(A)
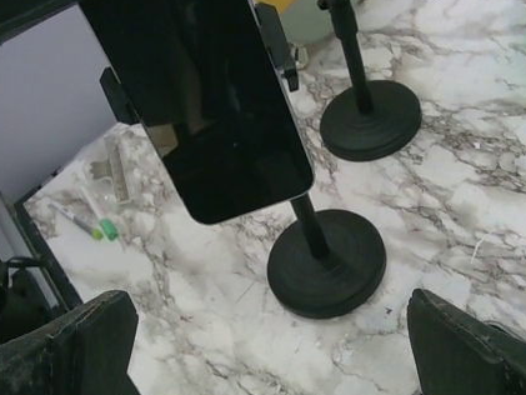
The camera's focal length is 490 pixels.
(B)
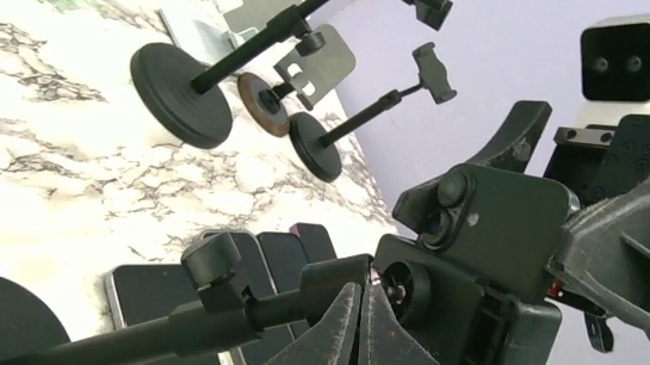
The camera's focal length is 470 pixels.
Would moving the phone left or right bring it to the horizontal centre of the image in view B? right
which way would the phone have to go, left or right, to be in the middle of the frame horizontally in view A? right
